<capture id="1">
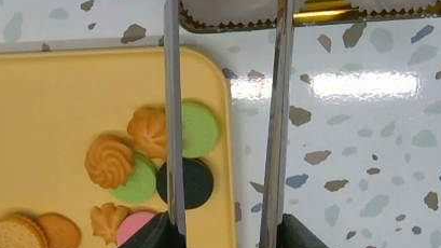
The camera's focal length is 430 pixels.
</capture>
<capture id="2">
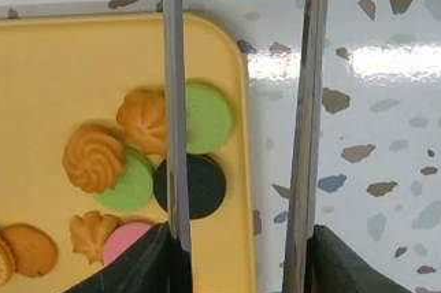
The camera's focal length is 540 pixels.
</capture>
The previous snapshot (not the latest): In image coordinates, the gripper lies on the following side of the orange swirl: right.
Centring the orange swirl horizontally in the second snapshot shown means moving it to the right.
